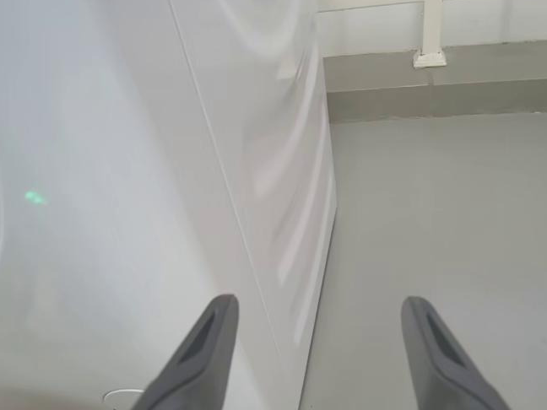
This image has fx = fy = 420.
- the washing machine at [105, 190] camera depth: 21.4cm
- deeper object, the point at [255, 204] vs the point at [465, 193]: The point at [465, 193]
- closer to viewer the point at [430, 377] vs the point at [332, 76]: The point at [430, 377]
- direct distance the point at [430, 377]–the washing machine at [105, 190]: 18.3cm
- the point at [135, 249]-to-point at [435, 24] depth gap: 74.7cm
- the point at [237, 407] depth (from camera): 32.5cm
- the point at [237, 407]–the point at [255, 204] distance: 17.0cm
